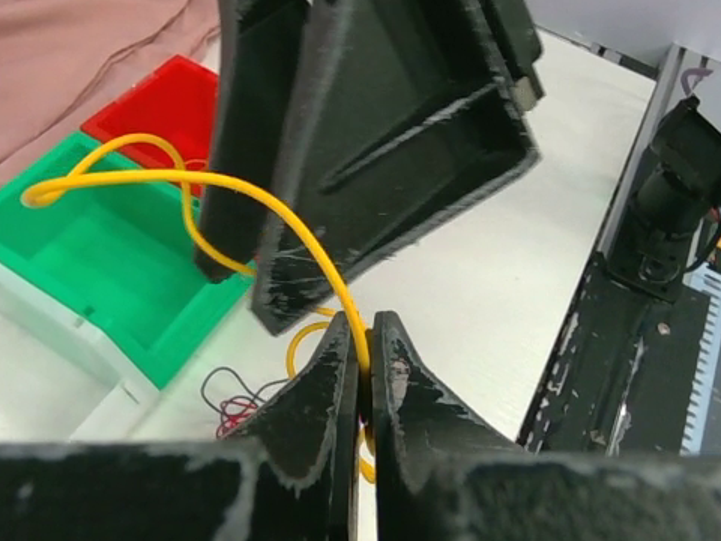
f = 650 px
depth check: pixel (x=367, y=355) vs pixel (x=262, y=429), which is farther
pixel (x=367, y=355)
Looking at this photo, what's the depth of pixel (x=499, y=110) (inches)? No need to be exact.
6
what is distance of pixel (x=676, y=286) to the camera
I need it in inches. No need to be exact.
23
Looking at this photo, is pixel (x=487, y=24) or pixel (x=639, y=271) farther from where the picture was taken?
pixel (x=639, y=271)
If you measured straight from pixel (x=499, y=110) to pixel (x=676, y=286) with a ruler, what would you get (inches)? No need to be exact.
20
